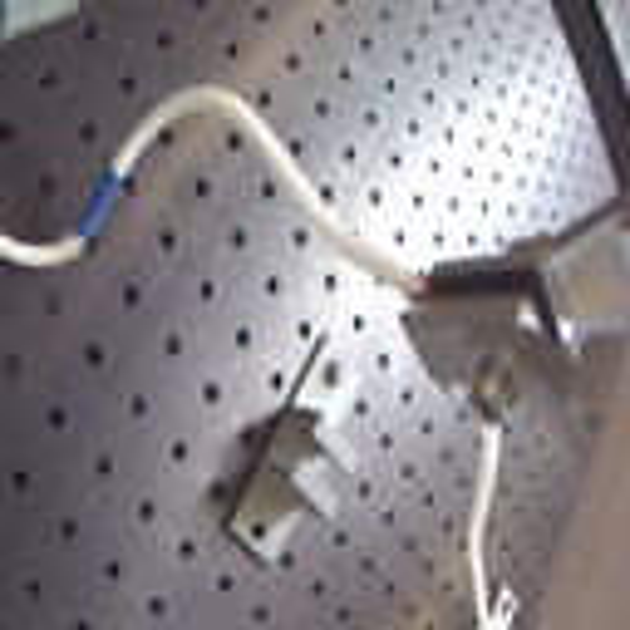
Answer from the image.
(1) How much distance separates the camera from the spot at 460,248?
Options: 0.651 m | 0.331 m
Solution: 0.331 m
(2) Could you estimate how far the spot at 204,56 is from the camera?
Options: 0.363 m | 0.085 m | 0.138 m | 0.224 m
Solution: 0.224 m
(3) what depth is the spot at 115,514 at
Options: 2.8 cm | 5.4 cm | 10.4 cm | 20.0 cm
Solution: 20.0 cm
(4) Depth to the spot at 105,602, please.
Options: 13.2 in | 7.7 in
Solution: 7.7 in
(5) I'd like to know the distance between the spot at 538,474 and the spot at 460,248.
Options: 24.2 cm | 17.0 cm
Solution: 17.0 cm
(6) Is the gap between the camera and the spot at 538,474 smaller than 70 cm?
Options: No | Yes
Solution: Yes
